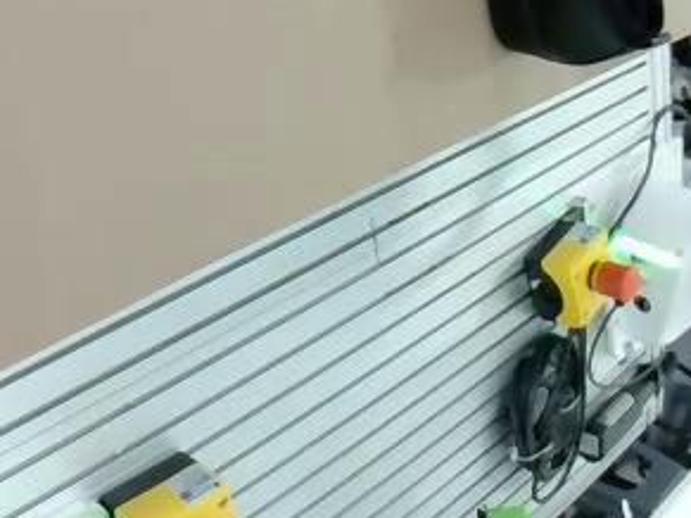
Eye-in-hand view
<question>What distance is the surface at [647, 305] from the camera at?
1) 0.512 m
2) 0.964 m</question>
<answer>2</answer>
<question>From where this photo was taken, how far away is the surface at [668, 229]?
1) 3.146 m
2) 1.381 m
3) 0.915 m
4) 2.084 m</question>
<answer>3</answer>
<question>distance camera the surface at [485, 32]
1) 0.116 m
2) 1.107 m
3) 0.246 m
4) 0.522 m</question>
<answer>4</answer>
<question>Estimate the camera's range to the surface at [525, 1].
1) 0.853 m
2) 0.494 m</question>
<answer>2</answer>
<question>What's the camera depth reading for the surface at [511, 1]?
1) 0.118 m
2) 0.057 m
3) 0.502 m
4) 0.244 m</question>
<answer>3</answer>
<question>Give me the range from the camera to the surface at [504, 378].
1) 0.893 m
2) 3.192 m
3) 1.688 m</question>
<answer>1</answer>
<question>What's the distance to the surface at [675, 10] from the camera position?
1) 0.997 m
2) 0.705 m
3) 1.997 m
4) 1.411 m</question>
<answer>2</answer>
